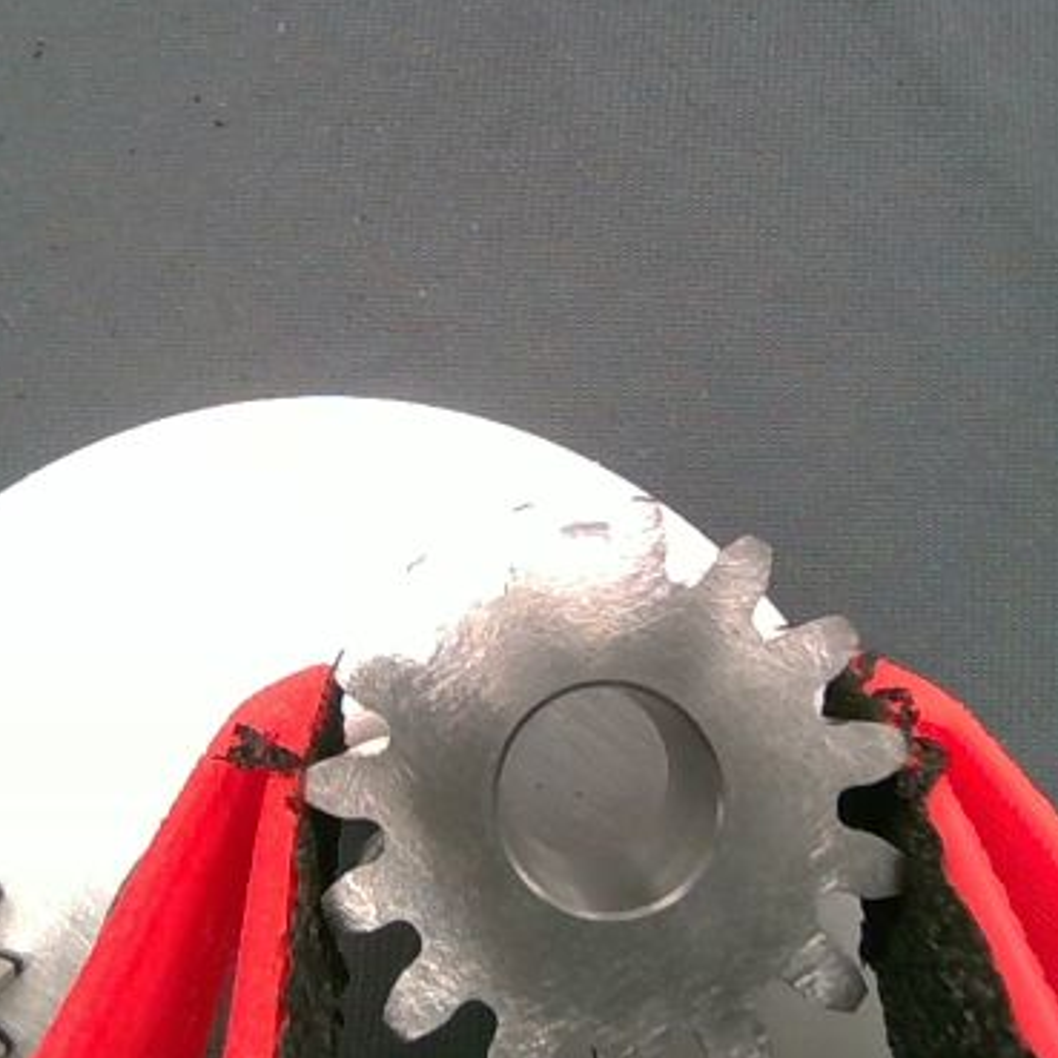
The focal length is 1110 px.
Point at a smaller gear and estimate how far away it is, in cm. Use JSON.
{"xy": [612, 841], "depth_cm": 7.7}
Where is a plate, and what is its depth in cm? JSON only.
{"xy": [139, 594], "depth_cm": 12.6}
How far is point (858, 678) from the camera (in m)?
0.08
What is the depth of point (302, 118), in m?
0.14
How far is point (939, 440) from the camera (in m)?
0.14
